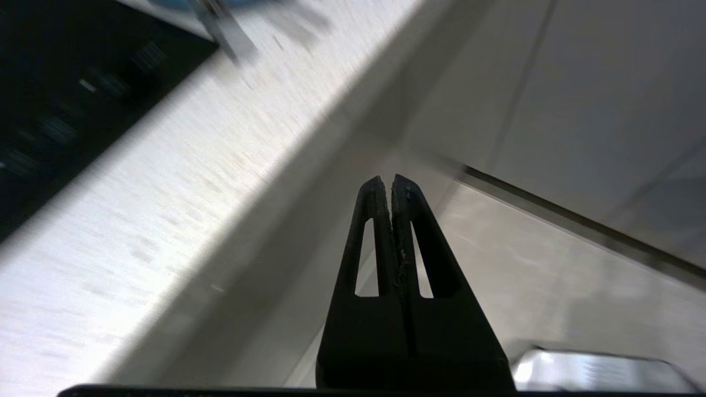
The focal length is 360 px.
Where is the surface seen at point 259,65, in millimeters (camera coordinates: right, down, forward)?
(-65, -96, 250)

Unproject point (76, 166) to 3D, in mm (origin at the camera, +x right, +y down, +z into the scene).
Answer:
(-173, -23, 224)

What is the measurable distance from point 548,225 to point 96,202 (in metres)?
1.117

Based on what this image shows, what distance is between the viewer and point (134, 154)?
0.225 metres

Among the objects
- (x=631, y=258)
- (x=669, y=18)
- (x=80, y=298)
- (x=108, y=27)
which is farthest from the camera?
(x=631, y=258)

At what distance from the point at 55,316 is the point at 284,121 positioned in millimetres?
165

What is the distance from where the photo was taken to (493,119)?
84.7 cm

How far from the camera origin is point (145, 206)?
0.685ft

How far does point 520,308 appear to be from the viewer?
0.968 m

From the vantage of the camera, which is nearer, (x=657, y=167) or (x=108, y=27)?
(x=108, y=27)

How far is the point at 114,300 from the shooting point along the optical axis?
193 mm

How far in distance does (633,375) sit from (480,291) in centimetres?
40.0

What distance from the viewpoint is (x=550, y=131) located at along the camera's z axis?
2.564 feet

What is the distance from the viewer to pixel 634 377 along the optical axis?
64.1 centimetres

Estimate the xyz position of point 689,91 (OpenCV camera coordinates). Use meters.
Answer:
(0.530, -0.175, 0.560)

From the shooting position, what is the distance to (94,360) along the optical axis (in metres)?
0.182

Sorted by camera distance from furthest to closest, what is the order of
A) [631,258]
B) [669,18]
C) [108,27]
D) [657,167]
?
1. [631,258]
2. [657,167]
3. [669,18]
4. [108,27]

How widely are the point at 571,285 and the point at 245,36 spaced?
1037 millimetres

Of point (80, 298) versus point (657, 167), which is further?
point (657, 167)

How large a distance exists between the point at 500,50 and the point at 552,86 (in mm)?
124

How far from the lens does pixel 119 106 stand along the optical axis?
0.241m

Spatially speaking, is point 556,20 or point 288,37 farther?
point 556,20

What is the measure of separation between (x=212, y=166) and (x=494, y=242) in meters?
0.992
